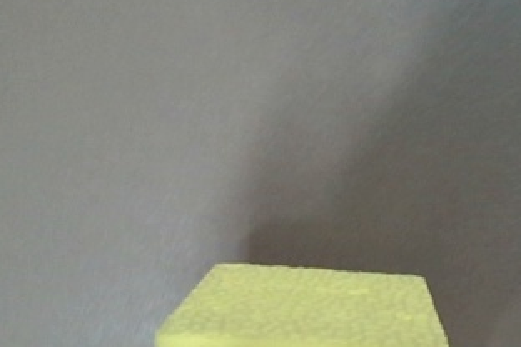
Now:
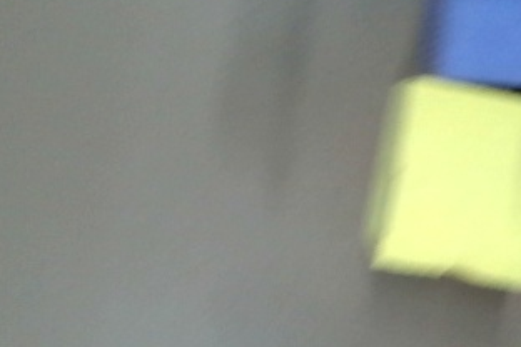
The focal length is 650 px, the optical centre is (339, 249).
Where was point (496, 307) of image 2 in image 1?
out of view
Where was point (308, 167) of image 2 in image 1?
out of view
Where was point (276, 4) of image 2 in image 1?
out of view
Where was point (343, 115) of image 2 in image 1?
out of view
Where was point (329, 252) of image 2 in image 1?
out of view
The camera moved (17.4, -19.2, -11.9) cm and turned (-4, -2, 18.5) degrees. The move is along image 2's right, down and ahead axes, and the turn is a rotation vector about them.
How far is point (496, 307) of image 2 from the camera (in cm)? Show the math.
Match in image 1: out of view, so can't triangulate
Estimated depth ≈ 28.9 cm
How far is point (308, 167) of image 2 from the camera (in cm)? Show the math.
Match in image 1: out of view, so can't triangulate
Estimated depth ≈ 27.3 cm
